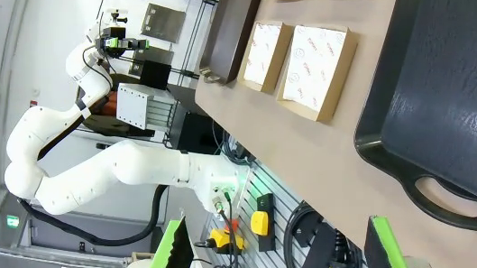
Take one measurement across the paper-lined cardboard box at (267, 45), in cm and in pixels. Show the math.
Real size ≈ 14.9 cm
Edges: (254, 90), (275, 21)
Apparent size = sqrt((275 - 254)^2 + (90 - 21)^2) = 72 px
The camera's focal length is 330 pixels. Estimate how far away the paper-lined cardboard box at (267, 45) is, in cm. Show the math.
Distance = focal length * real size / apparent size = 330 * 14.9 / 72 = 68.3 cm
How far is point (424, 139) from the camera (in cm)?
33.3
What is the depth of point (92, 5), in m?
3.278
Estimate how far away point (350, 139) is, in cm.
44.4
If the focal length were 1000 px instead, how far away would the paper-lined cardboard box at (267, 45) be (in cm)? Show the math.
Distance = focal length * real size / apparent size = 1000 * 14.9 / 72 = 206.9 cm
